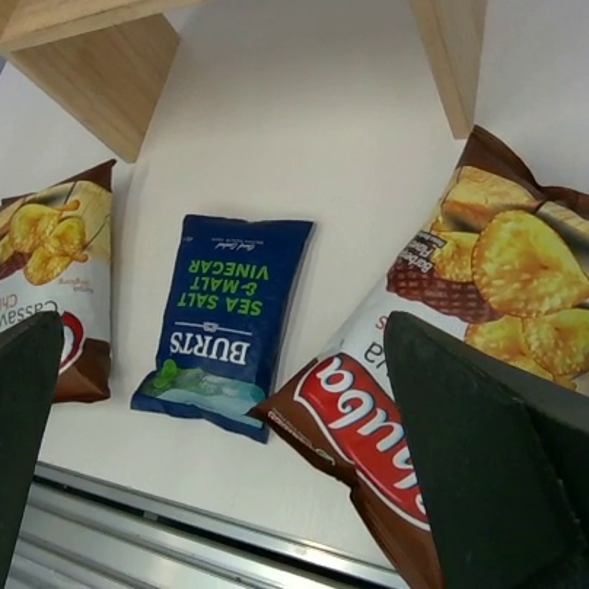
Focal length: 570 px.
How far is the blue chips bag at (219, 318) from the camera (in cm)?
51.6
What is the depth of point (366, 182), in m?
0.522
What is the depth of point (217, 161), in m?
0.629
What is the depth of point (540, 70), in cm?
48.3
